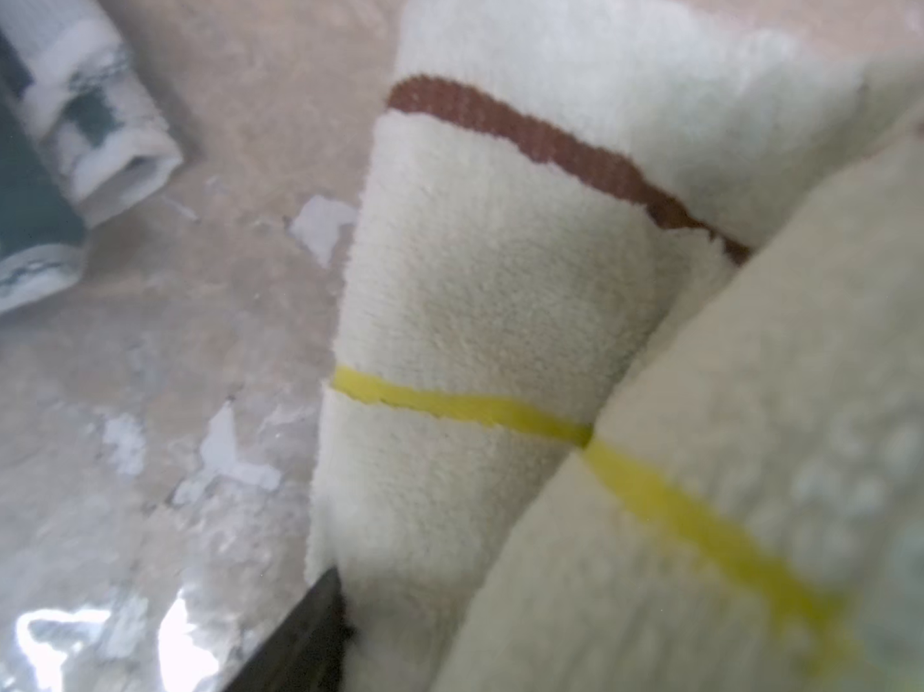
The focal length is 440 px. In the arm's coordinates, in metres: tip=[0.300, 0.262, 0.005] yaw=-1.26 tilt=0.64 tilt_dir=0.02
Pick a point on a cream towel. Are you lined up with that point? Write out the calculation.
Cream towel: pixel (509, 293)
Going straight down, the gripper lands at: (488, 588)
Offset right in the picture ~ -0.001 m
Offset up in the picture ~ 0.058 m
Picture right, in the arm's axes = (cos(yaw), sin(yaw)) = (cos(-1.26), sin(-1.26)) = (0.306, -0.952)
Picture up, in the arm's axes = (-sin(yaw), cos(yaw)) = (0.952, 0.306)
Move = offset right * picture right + offset up * picture up = -0.001 * (0.306, -0.952) + 0.058 * (0.952, 0.306) = (0.055, 0.019) m
Goal = tip + move = (0.300, 0.262) + (0.055, 0.019) = (0.355, 0.281) m
Distance to move = sqrt(0.055**2 + 0.019**2) = 0.058 m
Lined up (within 0.02 m)? 0.058 >= 0.02, so no
